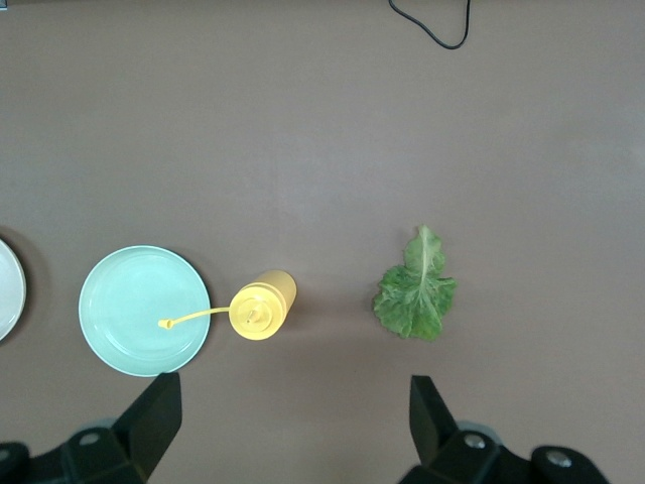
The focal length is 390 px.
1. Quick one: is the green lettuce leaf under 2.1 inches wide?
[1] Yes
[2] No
2
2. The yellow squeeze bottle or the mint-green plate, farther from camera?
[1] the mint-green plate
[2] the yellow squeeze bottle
1
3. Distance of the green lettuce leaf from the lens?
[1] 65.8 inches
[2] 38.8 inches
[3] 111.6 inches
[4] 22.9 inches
4
